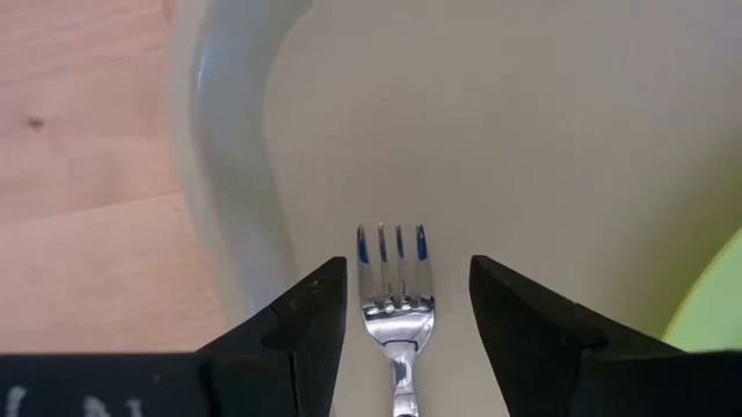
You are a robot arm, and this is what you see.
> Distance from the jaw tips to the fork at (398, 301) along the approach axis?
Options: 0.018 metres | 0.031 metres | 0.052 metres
0.018 metres
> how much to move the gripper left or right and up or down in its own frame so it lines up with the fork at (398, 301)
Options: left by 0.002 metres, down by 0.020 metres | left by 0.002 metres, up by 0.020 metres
left by 0.002 metres, down by 0.020 metres
